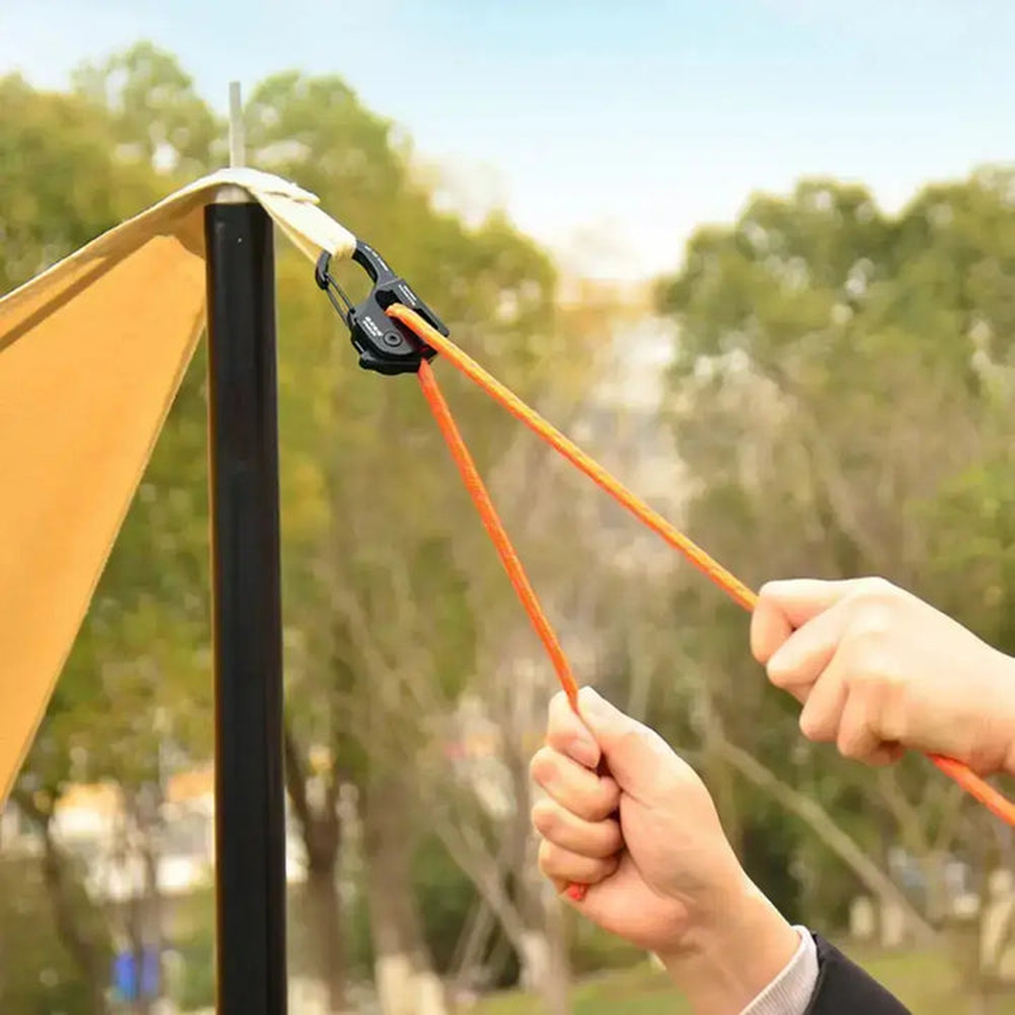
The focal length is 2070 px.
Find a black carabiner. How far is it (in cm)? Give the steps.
Location: (372, 317)
Edge pixels: (326, 251), (417, 371)
Size in pixels = √((417 - 326)² + (371 - 251)²) = 151 px
Real size ≈ 6.2 cm
Distance = focal length × real size / size in pixels = 2070 × 6.2 / 151 = 85.0 cm
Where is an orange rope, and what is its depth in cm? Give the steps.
Location: (498, 532)
Edge pixels: (422, 363), (577, 709)
Size in pixels = √((577 - 422)² + (709 - 363)²) = 379 px
Real size ≈ 15.5 cm
Distance = focal length × real size / size in pixels = 2070 × 15.5 / 379 = 84.7 cm
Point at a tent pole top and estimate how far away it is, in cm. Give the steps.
Location: (234, 150)
Edge pixels: (233, 203), (238, 82)
Size in pixels = √((238 - 233)² + (203 - 82)²) = 121 px
Real size ≈ 5.7 cm
Distance = focal length × real size / size in pixels = 2070 × 5.7 / 121 = 97.5 cm
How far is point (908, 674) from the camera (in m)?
0.717
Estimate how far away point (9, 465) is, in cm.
99.6
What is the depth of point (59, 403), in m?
0.999
